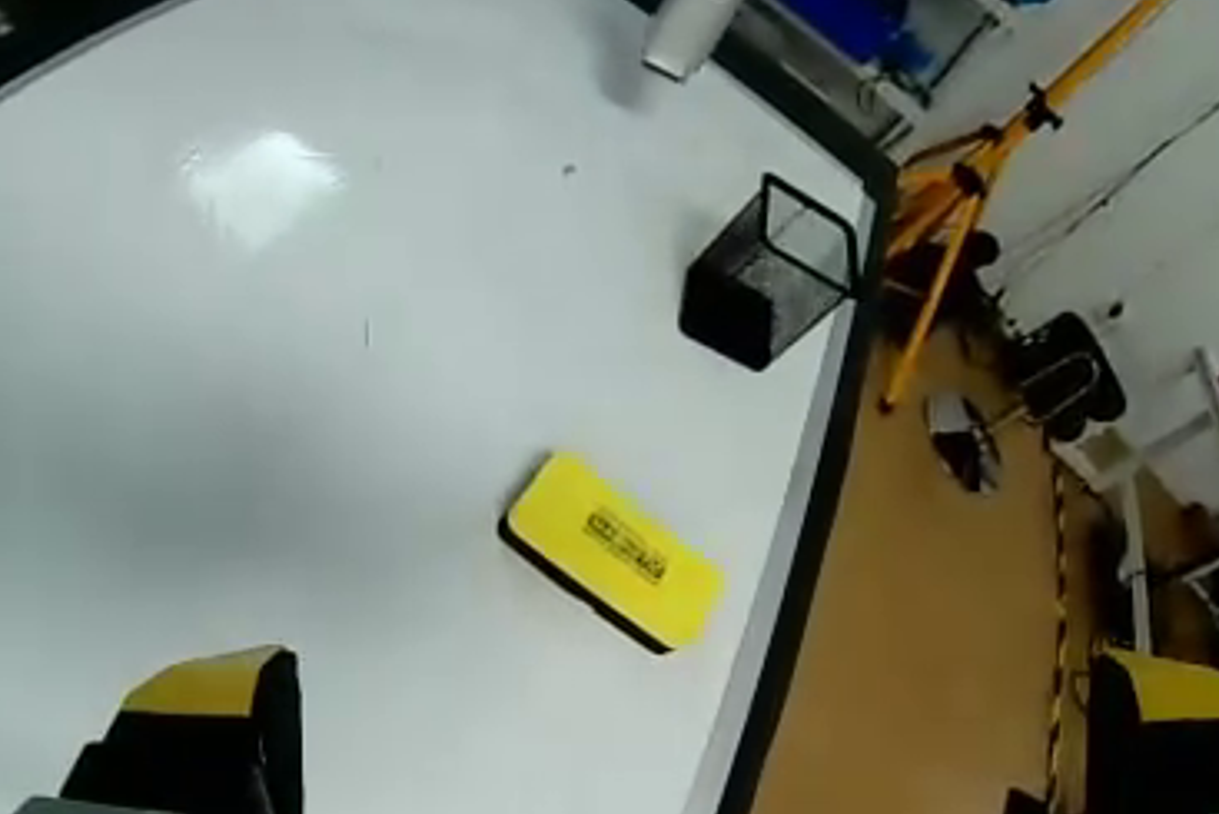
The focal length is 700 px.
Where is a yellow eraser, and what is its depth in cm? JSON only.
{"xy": [606, 553], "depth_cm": 32.6}
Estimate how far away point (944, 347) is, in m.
2.378
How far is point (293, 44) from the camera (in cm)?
40.7
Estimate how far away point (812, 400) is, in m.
0.508
